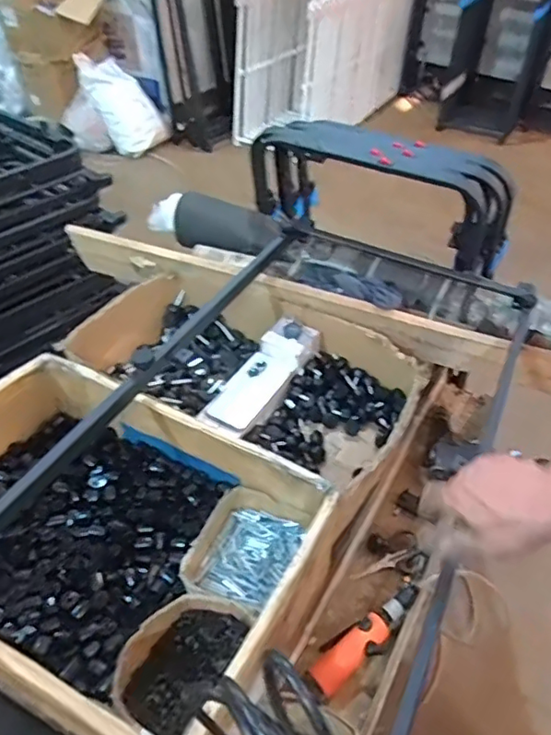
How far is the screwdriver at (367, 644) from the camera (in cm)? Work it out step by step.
Edges: (312, 688), (416, 585)
Physical span across the line of sight ≈ 19.8 cm
Apparent span = √((416 - 312)² + (688 - 585)²) = 146 px
Focal length ≈ 570 px
Depth = focal length × physical span / apparent span = 570 × 19.8 / 146 = 77.3 cm
